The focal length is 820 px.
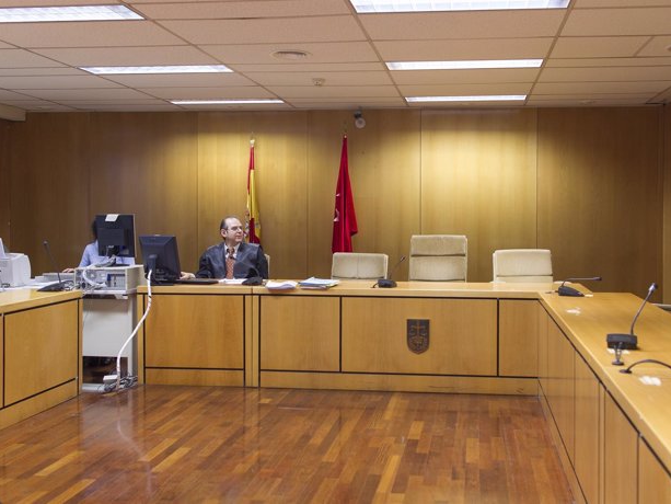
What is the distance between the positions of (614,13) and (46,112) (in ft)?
23.3

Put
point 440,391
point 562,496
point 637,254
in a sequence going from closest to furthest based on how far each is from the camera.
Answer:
point 562,496 → point 440,391 → point 637,254

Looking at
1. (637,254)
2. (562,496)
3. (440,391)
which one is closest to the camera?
(562,496)

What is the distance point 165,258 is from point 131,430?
5.99 feet

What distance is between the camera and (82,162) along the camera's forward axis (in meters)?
9.79

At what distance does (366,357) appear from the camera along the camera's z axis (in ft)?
20.1

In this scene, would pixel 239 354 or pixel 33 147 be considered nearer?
pixel 239 354

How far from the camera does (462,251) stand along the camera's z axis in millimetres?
7304

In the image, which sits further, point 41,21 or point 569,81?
point 569,81

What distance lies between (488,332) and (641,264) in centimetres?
370

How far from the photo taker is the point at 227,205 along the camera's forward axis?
377 inches

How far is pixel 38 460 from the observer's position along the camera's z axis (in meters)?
4.35

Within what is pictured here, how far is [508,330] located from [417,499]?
244 centimetres

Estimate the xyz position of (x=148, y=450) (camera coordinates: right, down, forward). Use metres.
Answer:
(-1.04, 1.10, 4.52)

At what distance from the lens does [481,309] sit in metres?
6.00

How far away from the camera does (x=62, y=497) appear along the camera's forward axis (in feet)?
12.3

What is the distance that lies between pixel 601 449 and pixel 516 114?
262 inches

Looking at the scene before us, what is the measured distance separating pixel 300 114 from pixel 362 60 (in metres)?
3.11

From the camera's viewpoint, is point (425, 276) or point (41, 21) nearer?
point (41, 21)

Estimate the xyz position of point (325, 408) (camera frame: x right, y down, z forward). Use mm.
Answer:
(-68, 1069, 5597)

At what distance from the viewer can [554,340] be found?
4.67 meters

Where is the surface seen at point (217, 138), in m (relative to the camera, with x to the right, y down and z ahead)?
(-1.39, -1.33, 9.57)

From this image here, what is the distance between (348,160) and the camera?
935 centimetres
